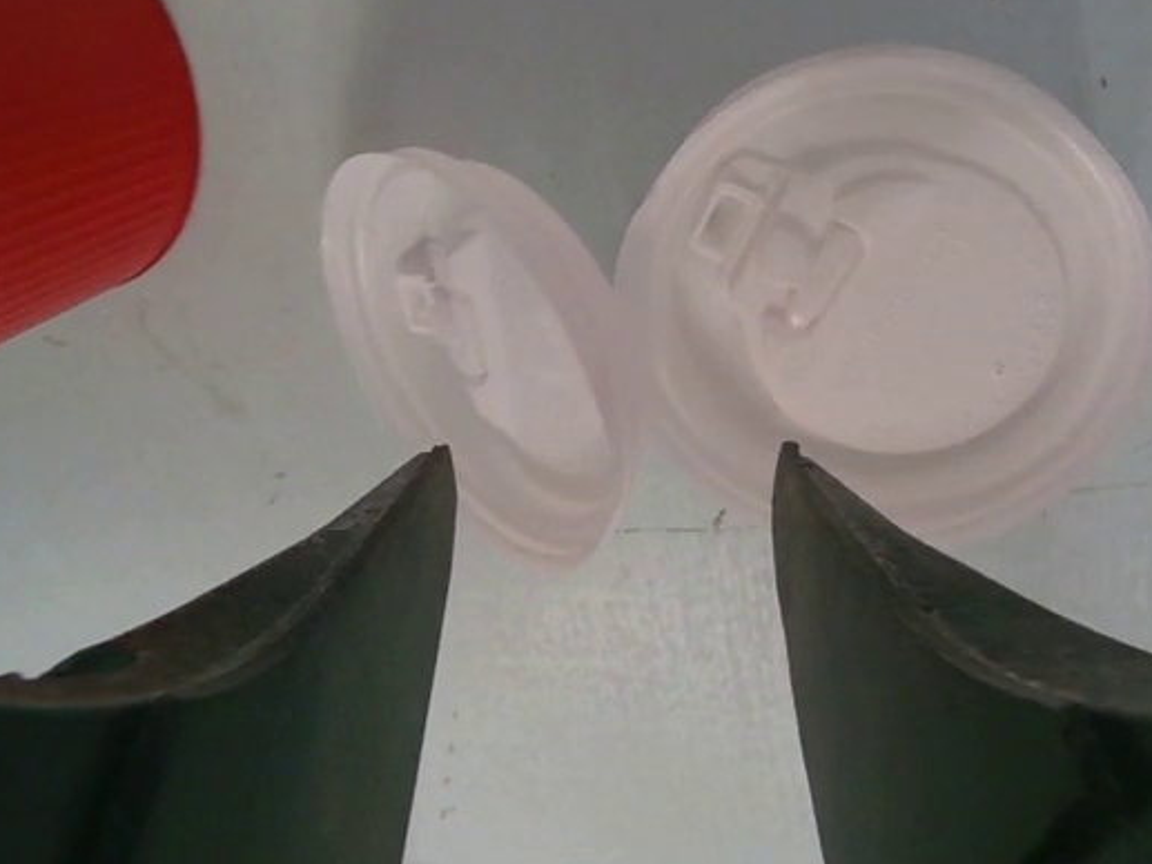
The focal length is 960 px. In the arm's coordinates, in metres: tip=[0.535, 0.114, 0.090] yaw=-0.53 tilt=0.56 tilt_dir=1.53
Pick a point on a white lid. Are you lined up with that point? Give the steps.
White lid: pixel (892, 254)
Spot straight below the gripper: (669, 377)
Gap right in the image ≈ 0.038 m
Gap up in the image ≈ 0.024 m
Image right, in the arm's axes = (cos(yaw), sin(yaw)) = (cos(-0.53), sin(-0.53)) = (0.863, -0.506)
Image up, in the arm's axes = (-sin(yaw), cos(yaw)) = (0.506, 0.863)
Move = gap right × image right + gap up × image up = 0.038 × (0.863, -0.506) + 0.024 × (0.506, 0.863) = (0.045, 0.001) m
New position = tip + move = (0.535, 0.114) + (0.045, 0.001) = (0.580, 0.115) m
Length of the move = √(0.045² + 0.001²) = 0.045 m
Lined up (within 0.02 m)? 0.045 ≥ 0.02, so no
